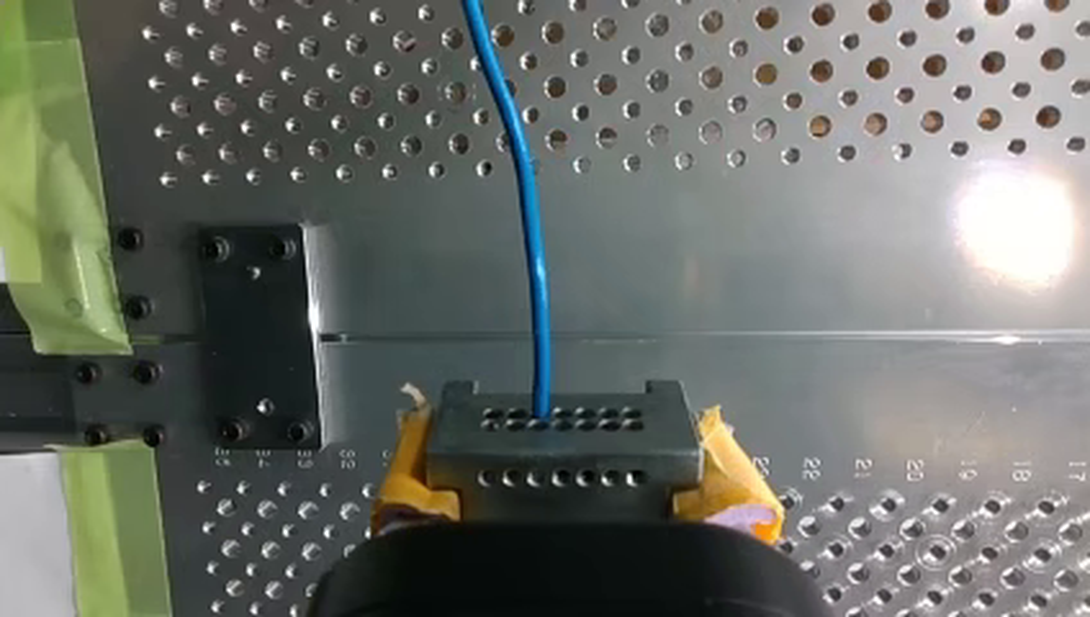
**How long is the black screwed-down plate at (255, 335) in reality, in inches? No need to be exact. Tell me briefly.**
I'd guess 4 inches.

